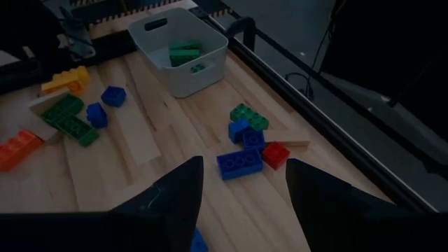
estimated width of the blue brick at (x=240, y=163):
36mm
the blue brick at (x=240, y=163) overall length:
64mm
measured distance the blue brick at (x=240, y=163) to the orange block at (x=21, y=145):
355mm
